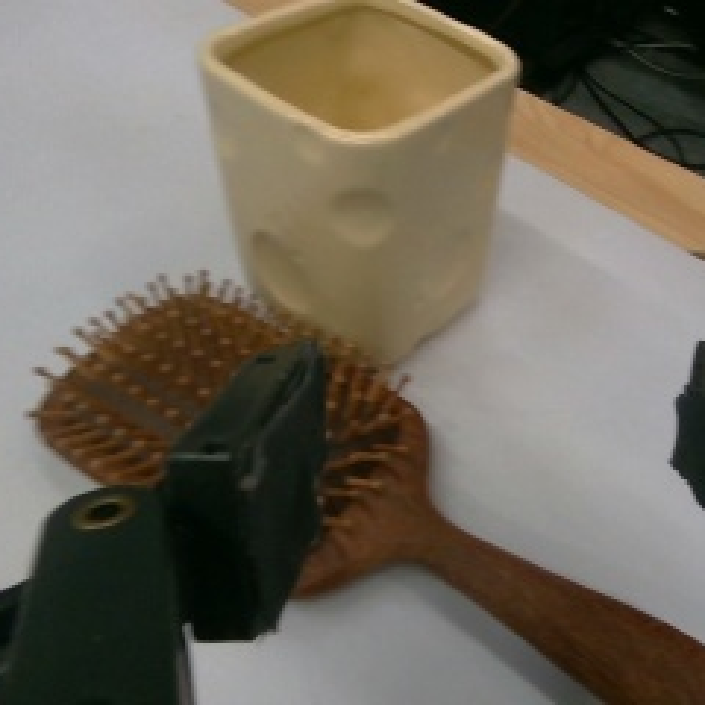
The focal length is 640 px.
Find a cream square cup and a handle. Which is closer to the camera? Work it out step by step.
Cream square cup: pixel (359, 89), depth ≈ 25.2 cm
Handle: pixel (641, 665), depth ≈ 18.0 cm
Depths: 18.0 < 25.2
Closer to the camera: handle
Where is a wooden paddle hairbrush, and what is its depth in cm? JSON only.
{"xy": [168, 345], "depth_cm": 21.7}
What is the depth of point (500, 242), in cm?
31.2
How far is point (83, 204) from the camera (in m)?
0.307
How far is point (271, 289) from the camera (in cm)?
24.4
